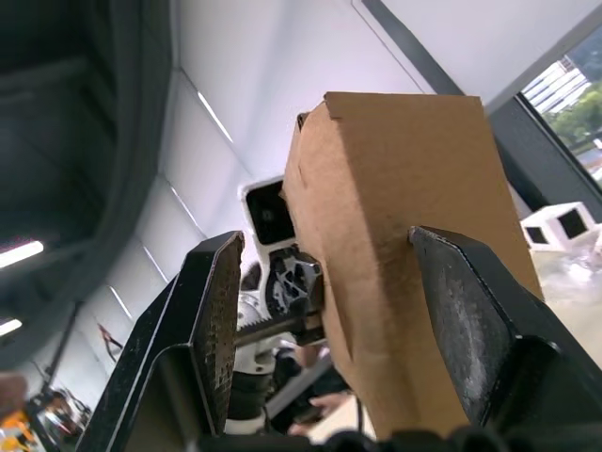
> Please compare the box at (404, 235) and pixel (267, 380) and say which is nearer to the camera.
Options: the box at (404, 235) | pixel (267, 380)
the box at (404, 235)
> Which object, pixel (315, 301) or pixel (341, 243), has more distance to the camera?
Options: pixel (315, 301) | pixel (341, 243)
pixel (315, 301)
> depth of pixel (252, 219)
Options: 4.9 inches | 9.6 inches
9.6 inches
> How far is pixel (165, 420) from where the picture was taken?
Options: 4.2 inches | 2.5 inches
2.5 inches
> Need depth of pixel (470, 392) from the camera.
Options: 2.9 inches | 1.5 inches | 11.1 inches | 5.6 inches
2.9 inches
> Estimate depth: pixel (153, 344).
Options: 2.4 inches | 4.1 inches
2.4 inches
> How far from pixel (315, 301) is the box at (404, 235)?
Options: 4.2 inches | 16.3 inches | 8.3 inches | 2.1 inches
2.1 inches
